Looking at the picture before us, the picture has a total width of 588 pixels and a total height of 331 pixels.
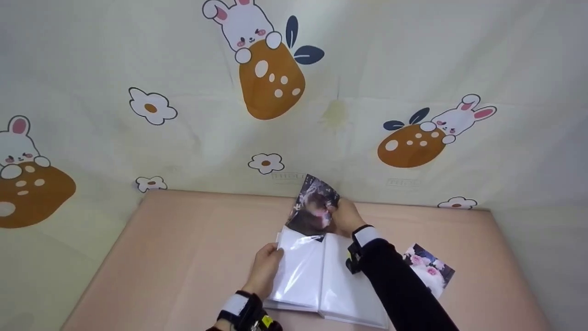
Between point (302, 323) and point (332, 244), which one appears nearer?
point (302, 323)

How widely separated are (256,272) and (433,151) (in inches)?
17.19

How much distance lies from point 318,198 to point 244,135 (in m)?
0.245

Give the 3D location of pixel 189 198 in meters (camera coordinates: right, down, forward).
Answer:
(-0.319, 0.101, 0.706)

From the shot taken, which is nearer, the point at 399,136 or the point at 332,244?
the point at 399,136

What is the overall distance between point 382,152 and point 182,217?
547 mm

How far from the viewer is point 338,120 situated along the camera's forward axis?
18.44 inches

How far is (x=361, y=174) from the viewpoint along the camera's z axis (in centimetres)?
58.6

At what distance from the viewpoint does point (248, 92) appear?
417 mm

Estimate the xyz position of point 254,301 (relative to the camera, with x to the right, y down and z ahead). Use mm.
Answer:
(-77, 241, 422)

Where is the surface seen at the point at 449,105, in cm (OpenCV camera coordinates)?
(26.2, -10.1, 41.3)

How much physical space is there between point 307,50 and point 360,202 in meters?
0.458

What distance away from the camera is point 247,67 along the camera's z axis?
0.398 meters

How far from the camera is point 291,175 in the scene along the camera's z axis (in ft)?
2.055

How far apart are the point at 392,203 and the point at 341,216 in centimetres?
21.4

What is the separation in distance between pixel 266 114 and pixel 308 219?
30.0cm

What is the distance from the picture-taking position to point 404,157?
0.527 m

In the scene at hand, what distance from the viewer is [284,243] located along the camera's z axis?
555mm

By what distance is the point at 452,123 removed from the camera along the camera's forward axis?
442 millimetres

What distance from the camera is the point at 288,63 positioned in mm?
350
